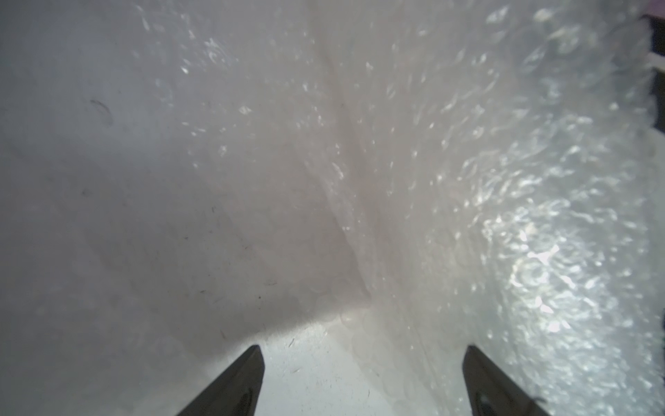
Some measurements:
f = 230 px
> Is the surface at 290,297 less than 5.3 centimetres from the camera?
no
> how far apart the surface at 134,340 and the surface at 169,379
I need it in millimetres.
23 millimetres
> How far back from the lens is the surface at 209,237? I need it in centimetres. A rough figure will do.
10 centimetres
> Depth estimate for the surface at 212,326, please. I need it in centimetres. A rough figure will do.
11 centimetres
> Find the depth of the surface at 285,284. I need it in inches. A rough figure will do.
5 inches
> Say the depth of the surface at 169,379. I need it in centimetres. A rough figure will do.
10 centimetres
